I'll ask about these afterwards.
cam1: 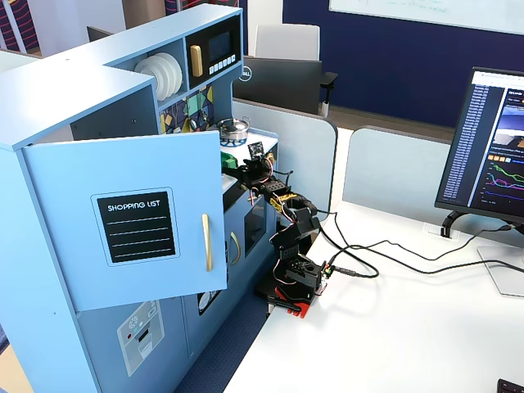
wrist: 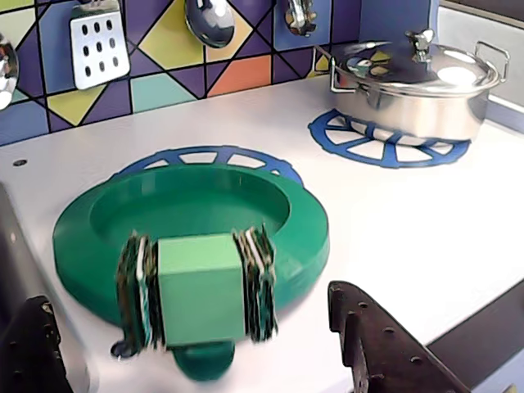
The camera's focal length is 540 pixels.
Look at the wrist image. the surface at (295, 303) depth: 20 cm.
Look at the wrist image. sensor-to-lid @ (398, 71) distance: 33 cm.
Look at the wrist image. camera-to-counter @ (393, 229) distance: 25 cm.
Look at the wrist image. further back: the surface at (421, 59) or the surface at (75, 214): The surface at (421, 59).
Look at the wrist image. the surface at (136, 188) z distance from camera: 26 cm.
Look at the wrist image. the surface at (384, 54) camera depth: 36 cm.
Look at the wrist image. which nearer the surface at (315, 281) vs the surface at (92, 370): The surface at (92, 370).
